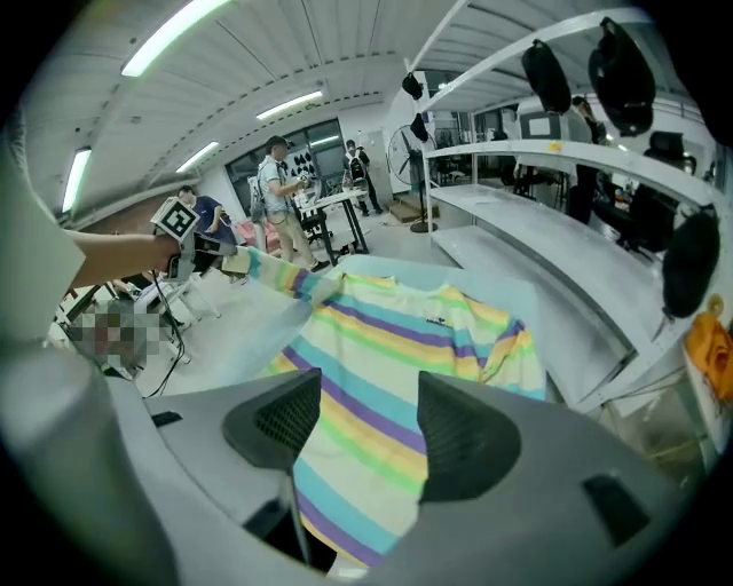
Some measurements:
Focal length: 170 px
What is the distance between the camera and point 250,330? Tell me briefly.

Close to 146 centimetres.

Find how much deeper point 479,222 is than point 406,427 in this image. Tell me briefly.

Just about 151 centimetres.

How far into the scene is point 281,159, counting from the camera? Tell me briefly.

About 142 centimetres from the camera.

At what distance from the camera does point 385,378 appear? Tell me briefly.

27 centimetres.

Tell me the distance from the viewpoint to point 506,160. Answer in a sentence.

It's about 162 centimetres away.

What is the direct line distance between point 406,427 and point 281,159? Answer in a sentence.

It comes to 217 centimetres.

